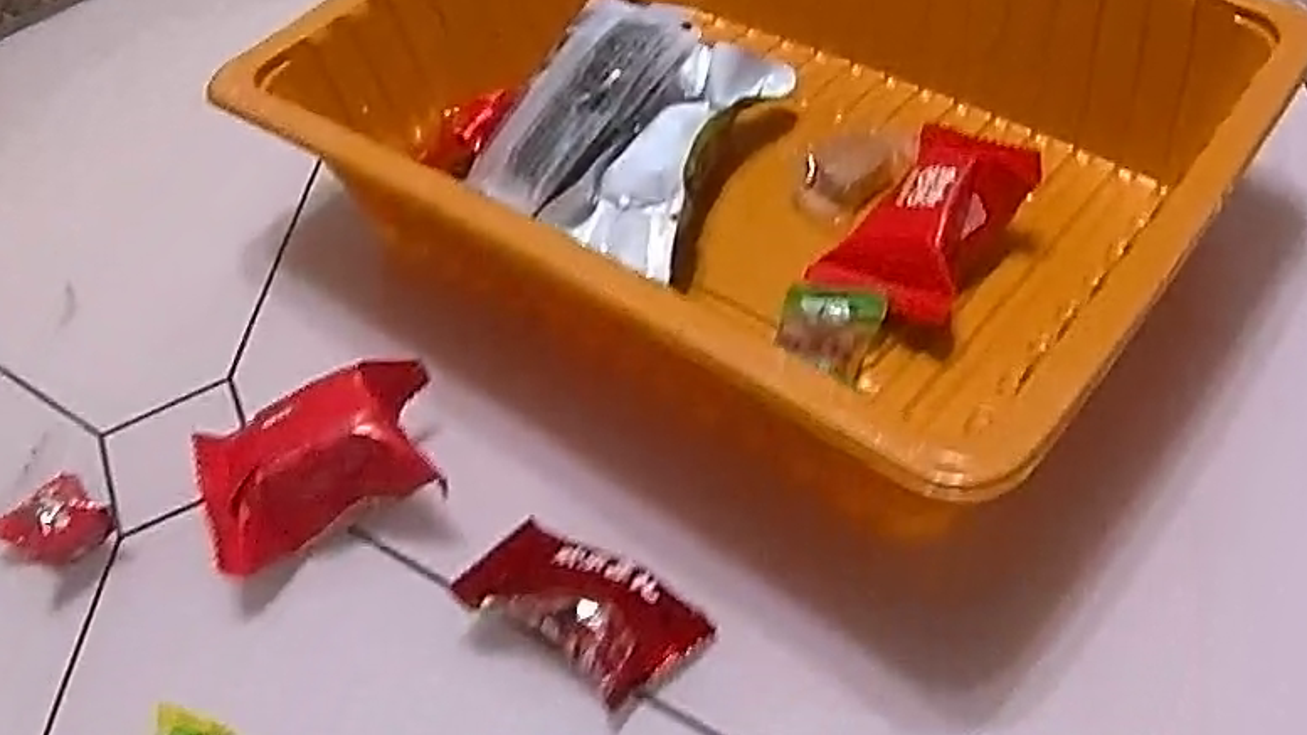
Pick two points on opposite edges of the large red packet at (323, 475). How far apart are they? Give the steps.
Real size ≈ 3.8 cm
Edge pixels: (286, 394), (346, 525)
Apparent size = √((346 − 286)² + (525 − 394)²) = 144 px
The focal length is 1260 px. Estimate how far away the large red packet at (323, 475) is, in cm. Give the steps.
Depth = focal length × real size / apparent size = 1260 × 3.8 / 144 = 33.2 cm
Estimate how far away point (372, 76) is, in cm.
40.0
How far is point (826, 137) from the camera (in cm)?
37.2
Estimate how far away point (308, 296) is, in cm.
40.4
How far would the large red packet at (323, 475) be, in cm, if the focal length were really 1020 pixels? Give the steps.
Depth = focal length × real size / apparent size = 1020 × 3.8 / 144 = 26.9 cm
